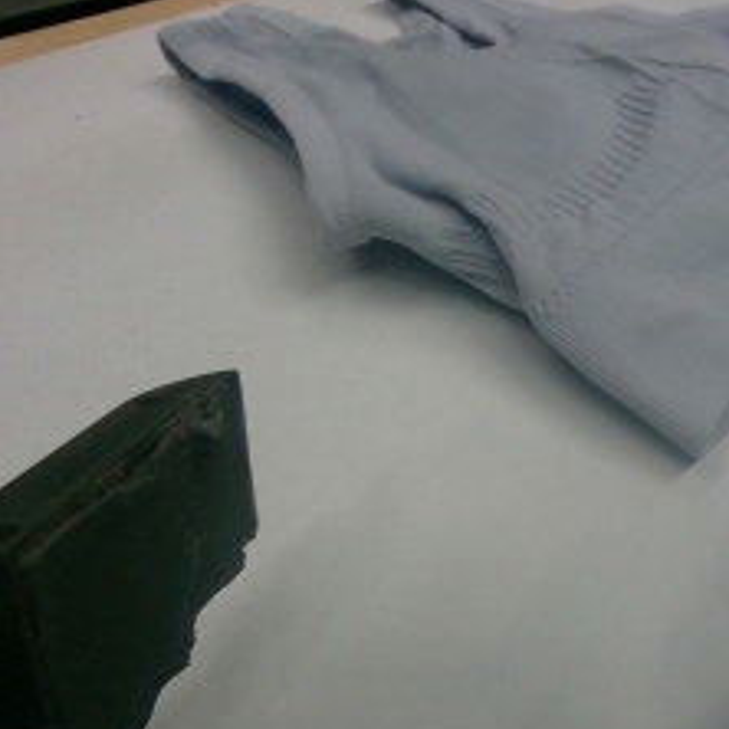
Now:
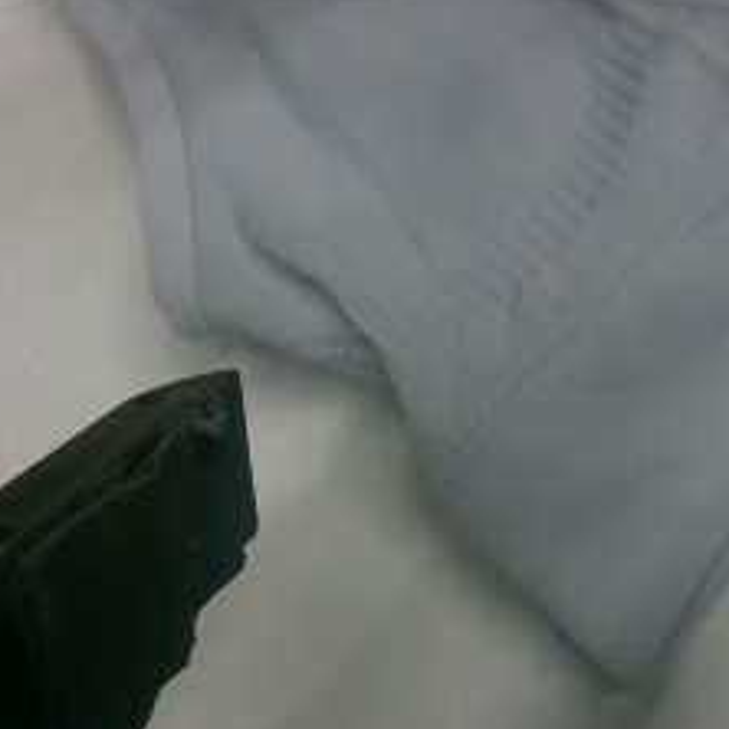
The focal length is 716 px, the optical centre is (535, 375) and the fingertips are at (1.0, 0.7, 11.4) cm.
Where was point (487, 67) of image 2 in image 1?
[544, 94]
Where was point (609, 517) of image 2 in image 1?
[663, 348]
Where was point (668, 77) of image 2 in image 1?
[672, 102]
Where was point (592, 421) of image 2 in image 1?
[646, 289]
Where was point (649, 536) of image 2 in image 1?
[693, 361]
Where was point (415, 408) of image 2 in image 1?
[520, 267]
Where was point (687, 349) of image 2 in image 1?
[706, 259]
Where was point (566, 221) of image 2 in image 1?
[611, 177]
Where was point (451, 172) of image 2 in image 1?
[525, 149]
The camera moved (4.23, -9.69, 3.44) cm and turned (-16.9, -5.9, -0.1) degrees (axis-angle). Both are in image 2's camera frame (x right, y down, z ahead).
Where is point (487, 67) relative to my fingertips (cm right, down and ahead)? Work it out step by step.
Same point in image 1: (544, 94)
Lens distortion: small
Without the rotation = (544, 94) rotated by (16.9, 5.9, 0.1) degrees = (628, -195)
Parallax in y = -195 - 67 = -262 px
Pixels from centre = -195 - 375 = -570 px
Depth = (focal length × move down - pixels from centre × move ahead) / parallax = (716 × (-9.69) - (-570) × 3.44) / (-262) = (-6938.04 - (-1960.8)) / (-262) = -4977.24 / (-262) = 19.0 cm
Right of the camera = (x - centre x) × depth / focal length = (487 - 535) × 19.0 / 716 = -1.3 cm
Down from the camera = (y - centre y) × depth / focal length = (67 - 375) × 19.0 / 716 = -8.2 cm
Offset = (right, down, depth) - fingertips = (-1.3, -8.2, 19.0) - (1.0, 0.7, 11.4) = (-2.3, -8.9, 7.6) cm
Between the fingers? no
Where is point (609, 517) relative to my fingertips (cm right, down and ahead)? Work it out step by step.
Same point in image 1: (663, 348)
Lens distortion: small
Without the rotation = (663, 348) rotated by (16.9, 5.9, 0.1) degrees = (751, 124)
Parallax in y = 124 - 517 = -393 px
Pixels from centre = 124 - 375 = -251 px
Depth = (focal length × move down - pixels from centre × move ahead) / parallax = (716 × (-9.69) - (-251) × 3.44) / (-393) = (-6938.04 - (-863.44)) / (-393) = -6074.6 / (-393) = 15.5 cm
Right of the camera = (x - centre x) × depth / focal length = (609 - 535) × 15.5 / 716 = 1.6 cm
Down from the camera = (y - centre y) × depth / focal length = (517 - 375) × 15.5 / 716 = 3.1 cm
Offset = (right, down, depth) - fingertips = (1.6, 3.1, 15.5) - (1.0, 0.7, 11.4) = (0.6, 2.4, 4.1) cm
Between the fingers? no
